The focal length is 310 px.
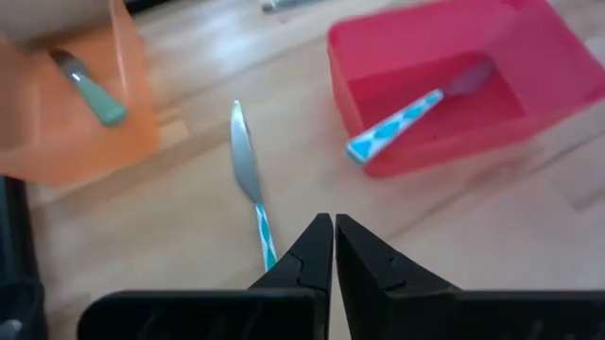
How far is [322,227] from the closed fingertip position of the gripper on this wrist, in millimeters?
19

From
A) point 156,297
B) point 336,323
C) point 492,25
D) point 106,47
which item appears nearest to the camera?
point 156,297

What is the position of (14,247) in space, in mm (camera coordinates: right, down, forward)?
(-226, 58, 236)

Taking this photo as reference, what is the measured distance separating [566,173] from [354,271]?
0.922ft

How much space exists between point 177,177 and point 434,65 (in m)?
0.27

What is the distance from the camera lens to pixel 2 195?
25.2 cm

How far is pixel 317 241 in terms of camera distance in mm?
81

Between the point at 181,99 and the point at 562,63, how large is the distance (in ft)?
1.10

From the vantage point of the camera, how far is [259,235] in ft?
0.82

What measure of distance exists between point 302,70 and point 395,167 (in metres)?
0.14

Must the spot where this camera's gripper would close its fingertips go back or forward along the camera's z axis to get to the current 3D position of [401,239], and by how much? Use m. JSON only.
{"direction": "forward", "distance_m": 0.135}

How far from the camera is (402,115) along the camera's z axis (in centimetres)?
21.4

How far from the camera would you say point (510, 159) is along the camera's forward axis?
267mm

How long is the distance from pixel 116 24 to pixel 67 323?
0.792 ft

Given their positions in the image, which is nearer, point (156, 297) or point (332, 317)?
point (156, 297)

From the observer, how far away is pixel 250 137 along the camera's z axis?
28.5 centimetres

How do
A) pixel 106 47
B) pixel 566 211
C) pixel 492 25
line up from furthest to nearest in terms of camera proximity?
1. pixel 106 47
2. pixel 492 25
3. pixel 566 211

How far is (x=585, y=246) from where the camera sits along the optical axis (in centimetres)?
23.7

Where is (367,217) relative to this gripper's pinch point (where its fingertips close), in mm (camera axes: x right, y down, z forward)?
(41, 18, 143)

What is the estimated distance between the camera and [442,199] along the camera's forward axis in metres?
0.26

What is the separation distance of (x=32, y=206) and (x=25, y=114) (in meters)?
0.09

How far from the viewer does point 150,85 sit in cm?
31.1

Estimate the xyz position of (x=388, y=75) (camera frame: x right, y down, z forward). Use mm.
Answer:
(84, -98, 306)

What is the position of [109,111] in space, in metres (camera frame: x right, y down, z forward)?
(-0.136, -0.042, 0.210)

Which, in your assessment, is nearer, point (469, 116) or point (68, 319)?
point (68, 319)

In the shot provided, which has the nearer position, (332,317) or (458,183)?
(332,317)

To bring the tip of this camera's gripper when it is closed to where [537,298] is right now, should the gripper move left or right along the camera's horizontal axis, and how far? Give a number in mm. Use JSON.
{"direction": "right", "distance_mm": 17}
